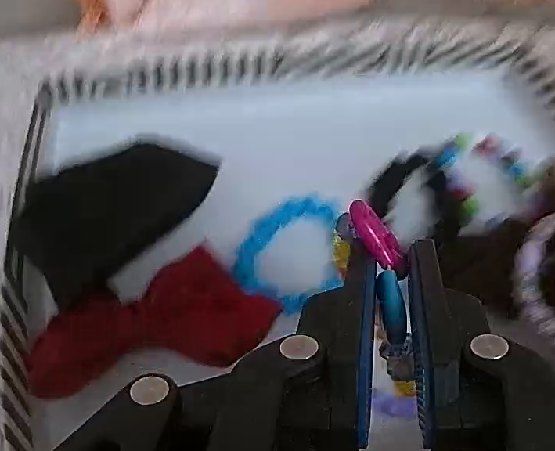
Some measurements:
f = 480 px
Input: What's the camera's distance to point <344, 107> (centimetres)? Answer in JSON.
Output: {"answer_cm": 27.1}
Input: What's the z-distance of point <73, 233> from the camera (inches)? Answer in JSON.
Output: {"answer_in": 7.0}
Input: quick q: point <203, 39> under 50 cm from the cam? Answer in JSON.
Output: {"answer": true}
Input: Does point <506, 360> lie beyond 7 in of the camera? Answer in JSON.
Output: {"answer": false}
